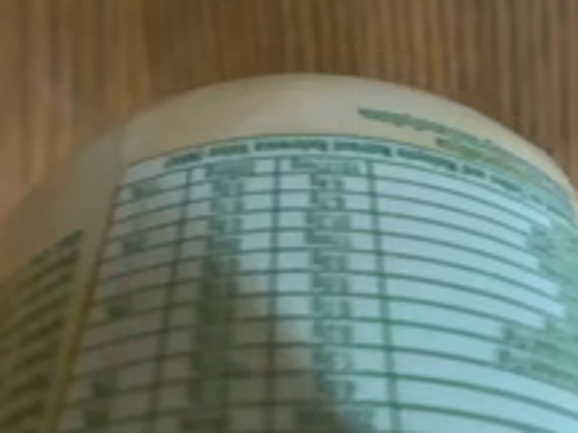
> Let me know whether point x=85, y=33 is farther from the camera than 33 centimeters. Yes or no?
No
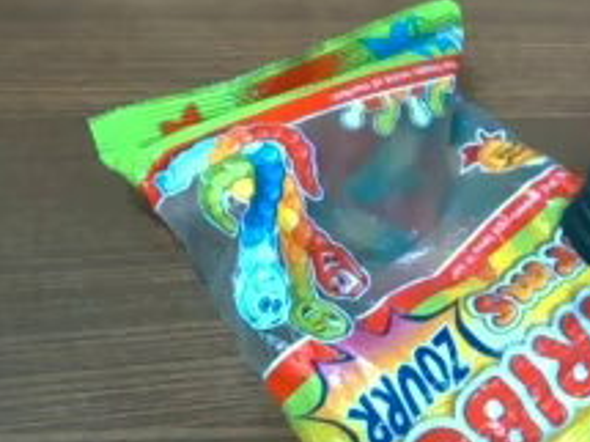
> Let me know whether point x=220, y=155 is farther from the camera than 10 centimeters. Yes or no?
Yes
